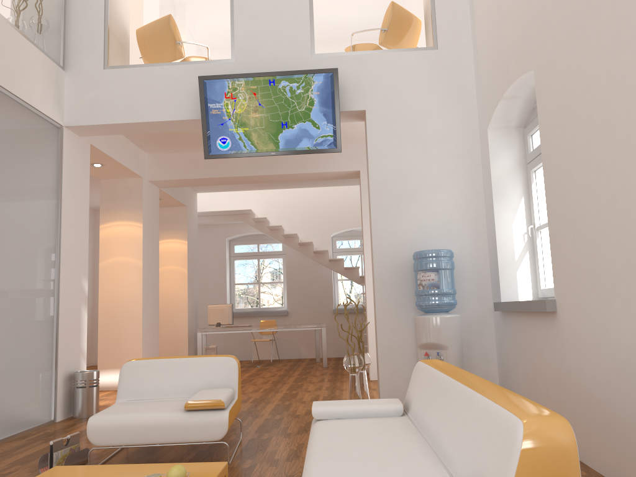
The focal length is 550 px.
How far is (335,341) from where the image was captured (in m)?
11.6

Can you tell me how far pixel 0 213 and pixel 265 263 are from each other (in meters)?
9.50

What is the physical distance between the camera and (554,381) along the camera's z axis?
3.78 meters

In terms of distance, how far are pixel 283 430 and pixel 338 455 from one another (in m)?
2.37

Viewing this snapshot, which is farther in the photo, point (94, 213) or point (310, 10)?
point (94, 213)

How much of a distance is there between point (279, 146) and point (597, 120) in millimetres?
3190

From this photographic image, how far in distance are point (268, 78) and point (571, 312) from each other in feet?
11.6

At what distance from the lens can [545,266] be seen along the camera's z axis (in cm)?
490

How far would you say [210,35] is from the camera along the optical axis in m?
5.83

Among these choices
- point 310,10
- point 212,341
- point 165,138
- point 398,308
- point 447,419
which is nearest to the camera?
point 447,419

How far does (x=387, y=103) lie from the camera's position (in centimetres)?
561

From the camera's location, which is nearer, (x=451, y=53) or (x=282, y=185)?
(x=451, y=53)

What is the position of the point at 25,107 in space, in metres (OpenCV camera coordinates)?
(-2.71, -1.22, 5.11)

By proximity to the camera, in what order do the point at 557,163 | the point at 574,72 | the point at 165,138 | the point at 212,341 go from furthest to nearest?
the point at 212,341 > the point at 165,138 > the point at 557,163 > the point at 574,72

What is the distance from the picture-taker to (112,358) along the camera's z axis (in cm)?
767

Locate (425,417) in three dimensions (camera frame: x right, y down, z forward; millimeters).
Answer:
(530, 886, 2725)

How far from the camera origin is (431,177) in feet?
18.0

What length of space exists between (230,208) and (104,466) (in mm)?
9230

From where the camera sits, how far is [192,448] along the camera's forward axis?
4.09 m

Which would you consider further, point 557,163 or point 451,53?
point 451,53

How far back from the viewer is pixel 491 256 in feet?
17.2

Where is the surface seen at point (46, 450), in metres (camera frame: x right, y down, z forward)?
(-2.07, 1.62, 4.20)

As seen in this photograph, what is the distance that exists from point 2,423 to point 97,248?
26.3 feet
